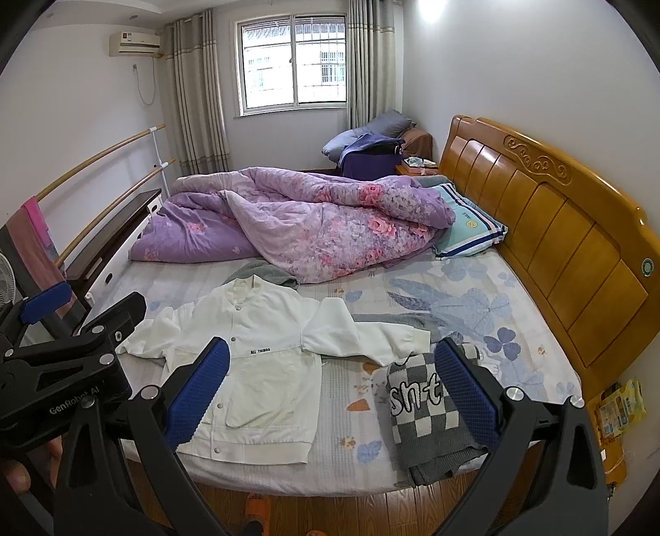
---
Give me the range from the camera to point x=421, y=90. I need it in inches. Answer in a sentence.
The scene depth at point x=421, y=90 is 81.2 inches.

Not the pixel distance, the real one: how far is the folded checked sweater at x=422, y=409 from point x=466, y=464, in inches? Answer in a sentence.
In the real scene, the folded checked sweater at x=422, y=409 and point x=466, y=464 are separated by 8.3 inches, point to point.

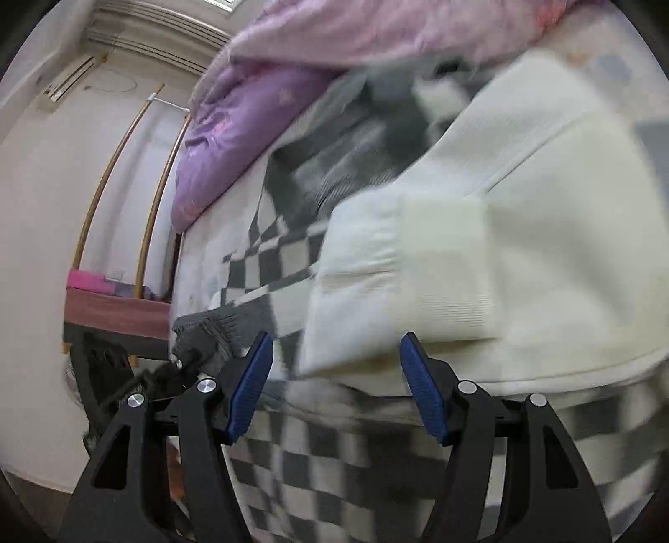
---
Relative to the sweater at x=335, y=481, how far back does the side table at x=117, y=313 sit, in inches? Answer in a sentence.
Subtracting the depth of the sweater at x=335, y=481 from that of the side table at x=117, y=313 gives 32.1 inches.

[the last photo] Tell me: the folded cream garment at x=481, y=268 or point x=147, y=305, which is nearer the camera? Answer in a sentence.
Looking at the folded cream garment at x=481, y=268 and point x=147, y=305, what sits nearer the lens is the folded cream garment at x=481, y=268.

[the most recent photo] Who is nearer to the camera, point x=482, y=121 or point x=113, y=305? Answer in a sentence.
Comparing point x=482, y=121 with point x=113, y=305, the nearer to the camera is point x=482, y=121.

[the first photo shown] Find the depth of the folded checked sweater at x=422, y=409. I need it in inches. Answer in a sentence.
The folded checked sweater at x=422, y=409 has a depth from the camera of 20.0 inches.

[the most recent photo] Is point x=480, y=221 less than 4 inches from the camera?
No

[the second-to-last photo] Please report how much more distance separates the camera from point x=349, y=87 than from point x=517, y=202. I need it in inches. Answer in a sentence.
The depth gap between point x=517, y=202 and the farther point x=349, y=87 is 63.5 inches.

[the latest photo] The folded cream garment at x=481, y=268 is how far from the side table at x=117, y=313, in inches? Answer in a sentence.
distance from the side table at x=117, y=313 to the folded cream garment at x=481, y=268 is roughly 60.2 inches

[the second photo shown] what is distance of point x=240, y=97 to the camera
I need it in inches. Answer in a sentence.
The depth of point x=240, y=97 is 20.5 inches.

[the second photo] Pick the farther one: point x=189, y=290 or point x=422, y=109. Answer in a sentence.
As for point x=189, y=290 and point x=422, y=109, the farther away is point x=189, y=290.

